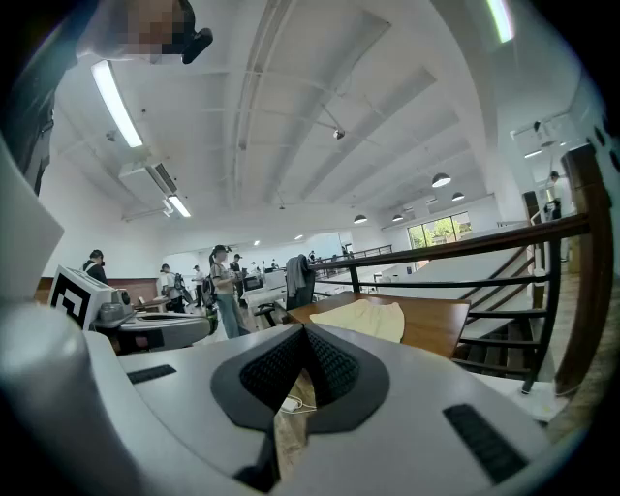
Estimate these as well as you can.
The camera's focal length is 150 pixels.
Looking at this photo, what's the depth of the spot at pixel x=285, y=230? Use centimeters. 509.4
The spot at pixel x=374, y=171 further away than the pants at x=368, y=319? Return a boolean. true
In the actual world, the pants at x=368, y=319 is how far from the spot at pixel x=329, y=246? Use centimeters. 518.9
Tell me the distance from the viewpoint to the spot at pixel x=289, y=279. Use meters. 1.485
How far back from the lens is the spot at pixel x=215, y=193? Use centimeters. 346.4
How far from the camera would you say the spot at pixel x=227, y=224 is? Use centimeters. 436.9
